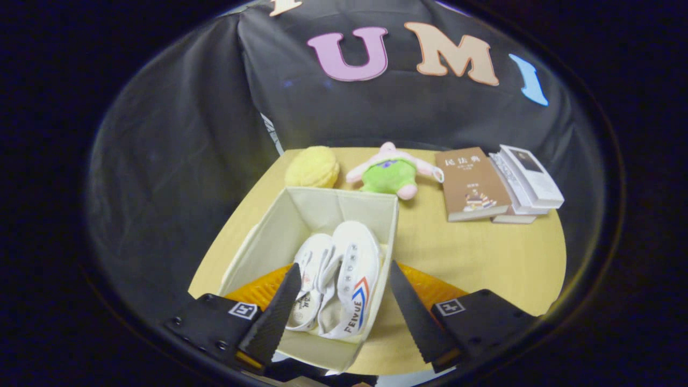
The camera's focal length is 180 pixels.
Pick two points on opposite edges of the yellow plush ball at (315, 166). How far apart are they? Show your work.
Real span ≈ 14.2 cm
Opposite edges: (289, 165), (339, 168)
Span in the image = √((339 - 289)² + (168 - 165)²) = 50 px
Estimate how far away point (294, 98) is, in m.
0.613
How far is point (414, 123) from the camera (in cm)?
60.3
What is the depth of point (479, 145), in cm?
56.6
